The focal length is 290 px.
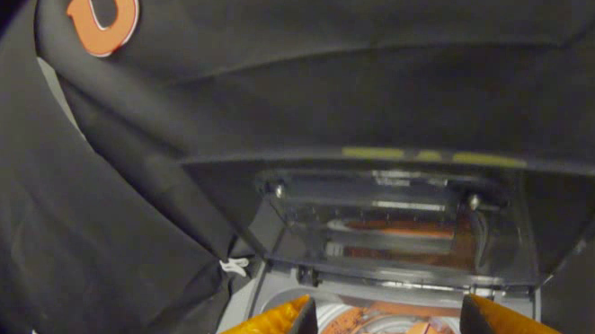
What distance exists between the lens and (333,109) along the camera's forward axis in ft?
1.77

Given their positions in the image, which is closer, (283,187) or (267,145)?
(283,187)

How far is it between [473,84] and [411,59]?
0.11 m

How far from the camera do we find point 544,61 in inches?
11.88

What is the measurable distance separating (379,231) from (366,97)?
34.0cm

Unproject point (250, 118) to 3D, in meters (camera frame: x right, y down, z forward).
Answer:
(-0.110, -0.121, 0.636)

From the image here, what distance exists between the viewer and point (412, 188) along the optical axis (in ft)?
0.57

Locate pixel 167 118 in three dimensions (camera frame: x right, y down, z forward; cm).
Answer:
(-37.1, -15.4, 73.0)

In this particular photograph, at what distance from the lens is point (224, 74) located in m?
0.56

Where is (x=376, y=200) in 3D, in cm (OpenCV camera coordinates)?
(5.5, 2.7, 19.8)

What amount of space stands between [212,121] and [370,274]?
54.8 centimetres

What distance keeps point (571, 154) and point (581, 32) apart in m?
0.31

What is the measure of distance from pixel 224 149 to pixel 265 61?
32.6 cm

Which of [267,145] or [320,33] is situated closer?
[320,33]

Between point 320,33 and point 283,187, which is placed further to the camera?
point 320,33

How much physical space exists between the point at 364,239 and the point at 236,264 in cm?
116.4

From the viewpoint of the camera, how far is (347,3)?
0.37 m

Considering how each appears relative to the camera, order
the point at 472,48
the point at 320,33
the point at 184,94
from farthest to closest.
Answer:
the point at 184,94 > the point at 320,33 > the point at 472,48

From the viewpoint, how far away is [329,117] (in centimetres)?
56.0

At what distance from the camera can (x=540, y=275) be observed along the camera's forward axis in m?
0.20

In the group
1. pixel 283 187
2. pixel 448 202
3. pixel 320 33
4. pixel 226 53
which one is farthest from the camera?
pixel 226 53

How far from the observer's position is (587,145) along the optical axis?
0.36 meters

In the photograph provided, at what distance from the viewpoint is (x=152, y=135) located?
0.82 m
